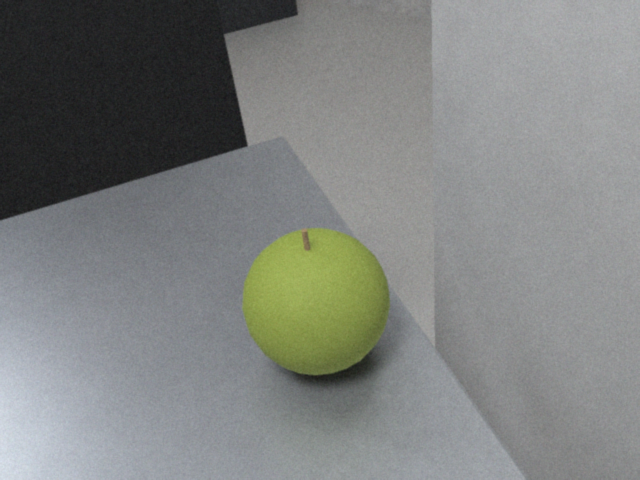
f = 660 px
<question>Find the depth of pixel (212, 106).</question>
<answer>664 mm, roughly.</answer>
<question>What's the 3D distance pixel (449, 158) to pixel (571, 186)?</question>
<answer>About 150 mm.</answer>
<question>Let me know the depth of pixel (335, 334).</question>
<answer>About 268 mm.</answer>
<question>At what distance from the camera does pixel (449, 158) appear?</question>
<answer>The depth is 521 mm.</answer>
